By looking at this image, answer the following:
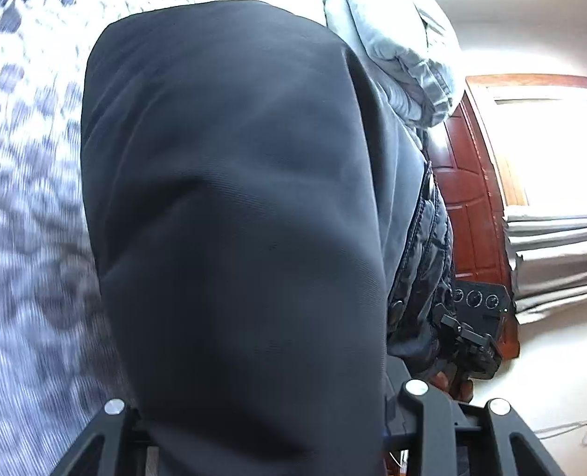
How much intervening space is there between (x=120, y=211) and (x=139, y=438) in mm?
62

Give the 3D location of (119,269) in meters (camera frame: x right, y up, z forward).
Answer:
(-0.043, -0.007, 0.063)

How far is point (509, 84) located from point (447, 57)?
3.787 ft

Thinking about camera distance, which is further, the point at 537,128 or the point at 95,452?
the point at 537,128

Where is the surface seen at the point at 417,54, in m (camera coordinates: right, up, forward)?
(0.370, 0.586, 0.713)

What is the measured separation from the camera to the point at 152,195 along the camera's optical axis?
2.34 inches

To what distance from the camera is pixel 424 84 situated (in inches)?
32.63

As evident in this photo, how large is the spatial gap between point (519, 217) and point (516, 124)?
2.726 ft

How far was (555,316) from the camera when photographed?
1.020 m

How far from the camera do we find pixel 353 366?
2.31 inches

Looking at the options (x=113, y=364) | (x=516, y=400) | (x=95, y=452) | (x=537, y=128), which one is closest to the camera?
(x=95, y=452)

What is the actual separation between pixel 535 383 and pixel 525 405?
13.3 centimetres

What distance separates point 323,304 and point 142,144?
5.7 cm

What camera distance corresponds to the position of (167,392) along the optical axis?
5.5cm

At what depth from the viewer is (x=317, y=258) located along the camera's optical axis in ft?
0.196

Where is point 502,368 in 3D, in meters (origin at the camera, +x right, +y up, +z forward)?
(1.054, -0.624, 1.068)

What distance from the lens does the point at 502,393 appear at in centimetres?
103.0

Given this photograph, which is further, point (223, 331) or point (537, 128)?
point (537, 128)

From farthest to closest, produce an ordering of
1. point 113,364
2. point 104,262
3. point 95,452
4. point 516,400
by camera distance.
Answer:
1. point 516,400
2. point 113,364
3. point 104,262
4. point 95,452

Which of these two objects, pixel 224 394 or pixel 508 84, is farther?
pixel 508 84

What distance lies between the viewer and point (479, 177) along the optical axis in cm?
126.3

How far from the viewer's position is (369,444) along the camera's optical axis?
0.055 meters

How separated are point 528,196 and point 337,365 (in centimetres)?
184.4
